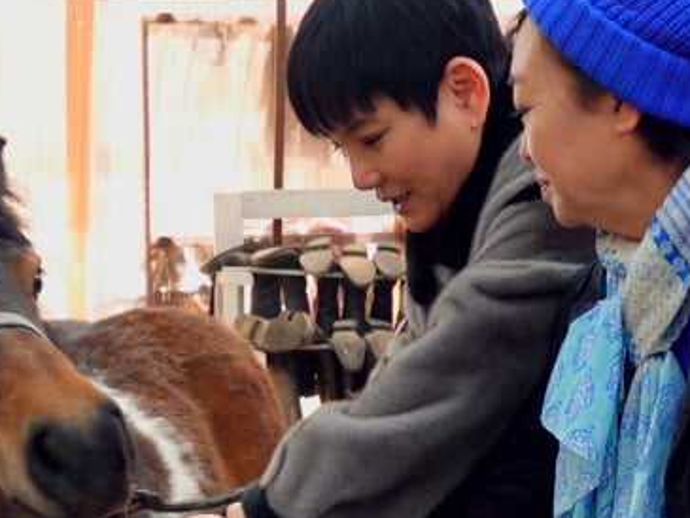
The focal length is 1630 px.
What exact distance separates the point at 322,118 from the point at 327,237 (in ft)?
11.5

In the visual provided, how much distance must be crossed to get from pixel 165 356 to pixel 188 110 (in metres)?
2.62

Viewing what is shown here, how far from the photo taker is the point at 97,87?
6.14 metres

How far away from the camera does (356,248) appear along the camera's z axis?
211 inches

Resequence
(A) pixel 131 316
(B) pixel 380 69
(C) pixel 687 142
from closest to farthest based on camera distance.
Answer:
(C) pixel 687 142
(B) pixel 380 69
(A) pixel 131 316

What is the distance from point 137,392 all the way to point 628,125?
2053mm

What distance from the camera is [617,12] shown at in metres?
1.54

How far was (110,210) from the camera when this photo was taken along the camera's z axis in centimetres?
617

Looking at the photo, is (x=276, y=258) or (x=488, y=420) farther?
(x=276, y=258)

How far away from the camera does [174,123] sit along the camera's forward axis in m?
6.19

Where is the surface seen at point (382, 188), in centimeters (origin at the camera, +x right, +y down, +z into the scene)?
(5, -9, 208)

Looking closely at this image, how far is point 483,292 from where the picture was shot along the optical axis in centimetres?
177

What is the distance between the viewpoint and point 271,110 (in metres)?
6.23

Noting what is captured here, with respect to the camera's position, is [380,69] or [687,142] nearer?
[687,142]

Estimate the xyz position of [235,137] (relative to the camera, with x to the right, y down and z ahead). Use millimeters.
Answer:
(-418, -465, 6233)

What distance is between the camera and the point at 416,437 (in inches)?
68.0

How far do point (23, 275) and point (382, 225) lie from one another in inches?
152

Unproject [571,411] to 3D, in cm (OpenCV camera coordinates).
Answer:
(23, 15, 163)

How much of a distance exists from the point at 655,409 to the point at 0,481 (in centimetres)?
94

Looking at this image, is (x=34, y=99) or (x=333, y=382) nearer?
(x=333, y=382)

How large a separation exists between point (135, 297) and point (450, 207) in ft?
13.9

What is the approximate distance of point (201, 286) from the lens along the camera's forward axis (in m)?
6.12

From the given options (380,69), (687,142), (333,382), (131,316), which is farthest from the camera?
(333,382)
